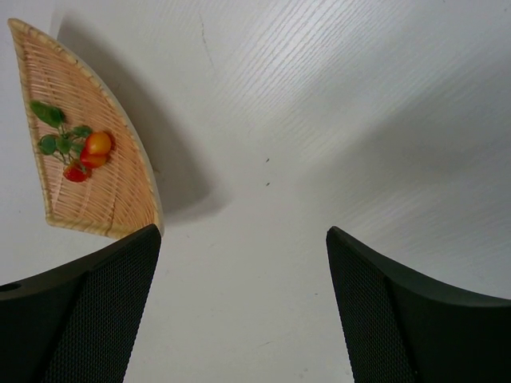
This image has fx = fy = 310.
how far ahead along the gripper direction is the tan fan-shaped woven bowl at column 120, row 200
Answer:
5.3 inches
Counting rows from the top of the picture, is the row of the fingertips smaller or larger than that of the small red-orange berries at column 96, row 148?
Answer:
larger
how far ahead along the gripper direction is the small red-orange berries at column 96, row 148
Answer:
6.0 inches
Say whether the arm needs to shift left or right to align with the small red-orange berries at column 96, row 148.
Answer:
left
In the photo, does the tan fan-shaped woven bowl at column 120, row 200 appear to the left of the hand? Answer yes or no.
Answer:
yes
